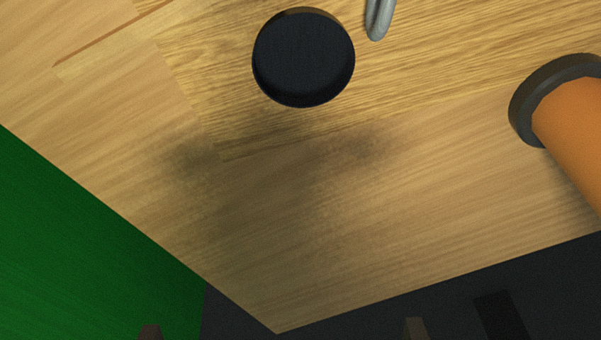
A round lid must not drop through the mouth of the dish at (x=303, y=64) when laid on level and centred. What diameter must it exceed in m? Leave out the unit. 0.077
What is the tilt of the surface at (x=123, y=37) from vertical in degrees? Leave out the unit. 90
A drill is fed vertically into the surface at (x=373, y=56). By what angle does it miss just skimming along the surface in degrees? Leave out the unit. 90
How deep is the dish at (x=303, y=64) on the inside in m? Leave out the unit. 0.011
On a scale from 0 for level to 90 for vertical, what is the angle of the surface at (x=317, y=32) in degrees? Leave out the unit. 0
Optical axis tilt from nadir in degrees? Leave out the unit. 42
